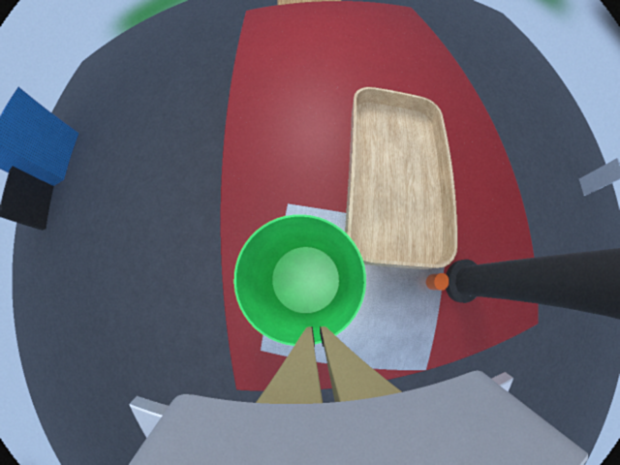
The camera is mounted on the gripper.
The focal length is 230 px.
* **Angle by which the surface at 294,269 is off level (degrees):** 0
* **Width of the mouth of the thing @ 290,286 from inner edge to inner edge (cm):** 16.3
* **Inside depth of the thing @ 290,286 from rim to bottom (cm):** 13.6
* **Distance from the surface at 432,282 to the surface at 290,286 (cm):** 26.5
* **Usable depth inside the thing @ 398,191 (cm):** 4.9
